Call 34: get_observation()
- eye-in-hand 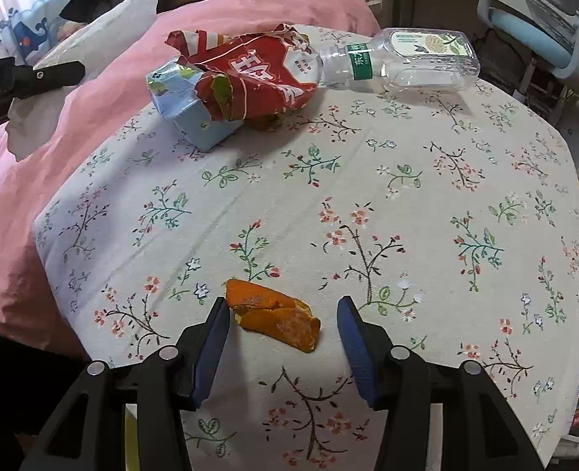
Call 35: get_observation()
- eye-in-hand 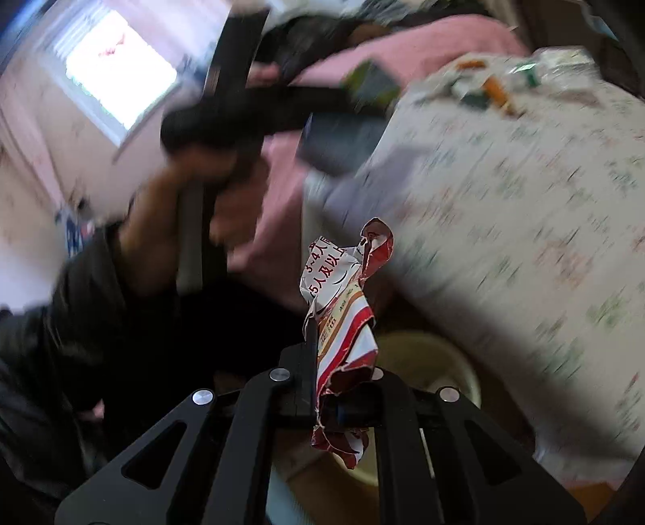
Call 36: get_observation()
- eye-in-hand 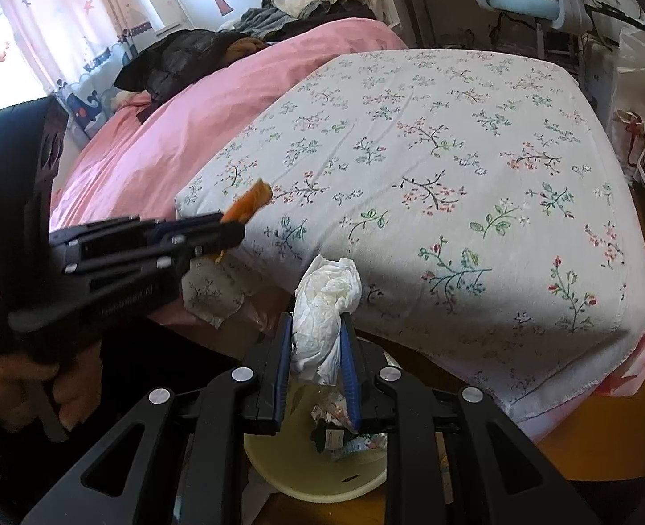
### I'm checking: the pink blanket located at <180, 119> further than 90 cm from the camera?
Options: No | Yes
No

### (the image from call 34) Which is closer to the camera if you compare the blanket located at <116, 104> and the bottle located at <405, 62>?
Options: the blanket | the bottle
the bottle

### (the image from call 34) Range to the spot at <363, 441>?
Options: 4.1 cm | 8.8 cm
8.8 cm

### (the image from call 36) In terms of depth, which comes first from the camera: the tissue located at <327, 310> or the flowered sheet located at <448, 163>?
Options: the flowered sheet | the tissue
the tissue

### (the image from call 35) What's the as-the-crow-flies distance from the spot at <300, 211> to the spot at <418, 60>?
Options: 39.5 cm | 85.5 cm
39.5 cm

